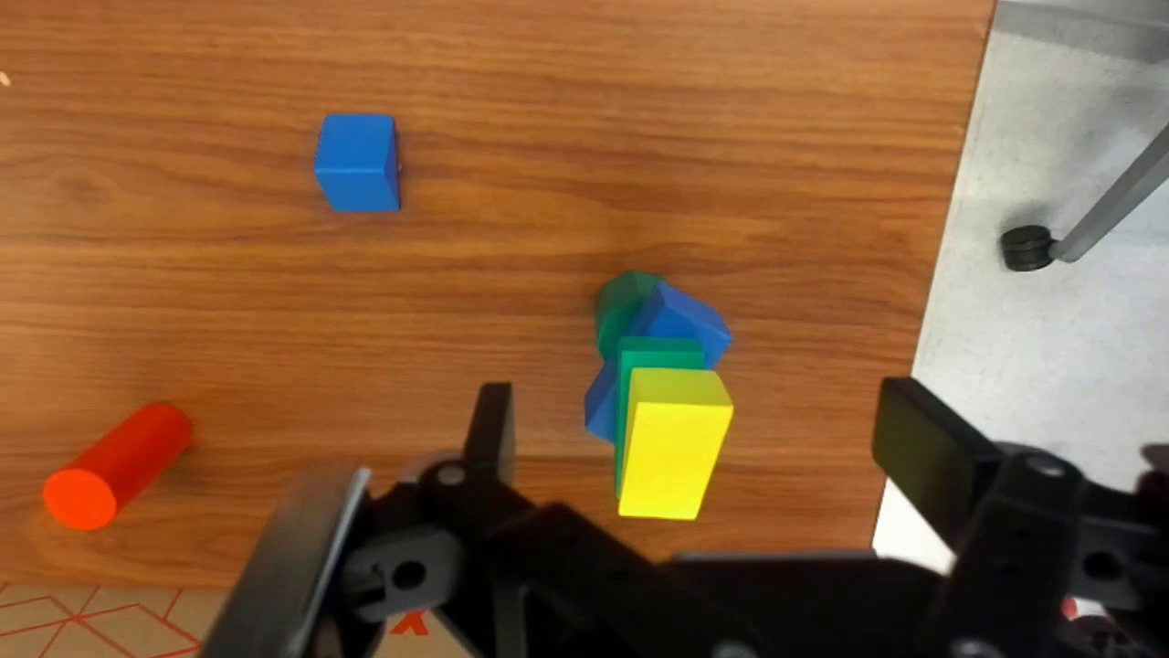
**What's the yellow block seen at (679, 400)'s width?**
0.032 m

**how far away is the yellow block seen at (679, 400) from the camera in this shot**
0.218 m

